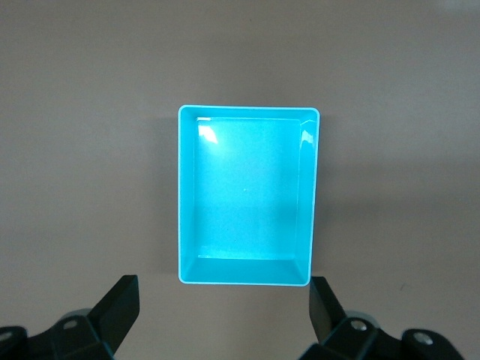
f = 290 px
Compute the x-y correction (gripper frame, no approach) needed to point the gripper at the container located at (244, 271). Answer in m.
0.013 to the right, 0.151 down
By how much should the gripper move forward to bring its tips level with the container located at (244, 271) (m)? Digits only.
0.409
